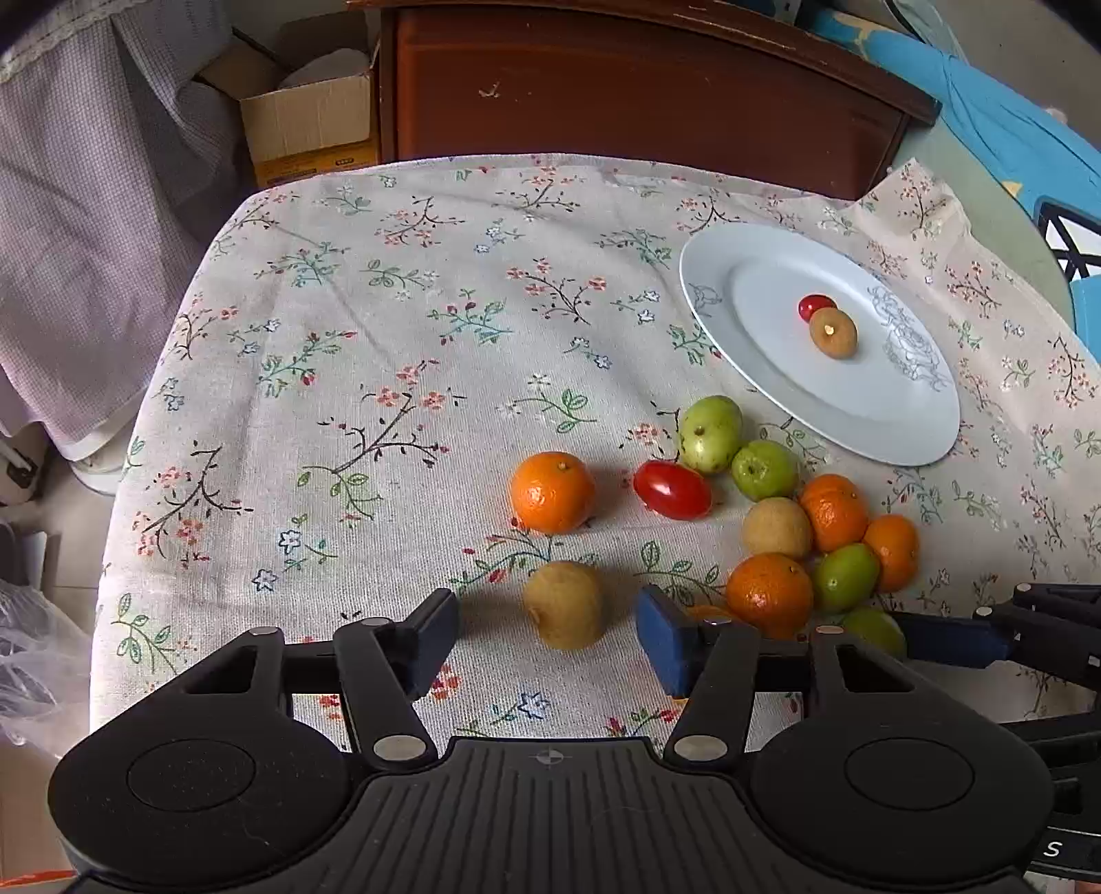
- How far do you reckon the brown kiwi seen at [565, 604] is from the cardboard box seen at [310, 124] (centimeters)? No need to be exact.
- 46 cm.
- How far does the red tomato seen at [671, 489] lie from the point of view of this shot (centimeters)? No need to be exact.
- 19 cm.
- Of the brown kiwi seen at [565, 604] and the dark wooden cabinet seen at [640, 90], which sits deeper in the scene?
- The dark wooden cabinet.
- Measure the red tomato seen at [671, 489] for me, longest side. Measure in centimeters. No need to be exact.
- 3 cm.
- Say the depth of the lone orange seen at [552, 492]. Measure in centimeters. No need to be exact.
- 17 cm.
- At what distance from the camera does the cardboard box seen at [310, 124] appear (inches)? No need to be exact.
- 14 in.
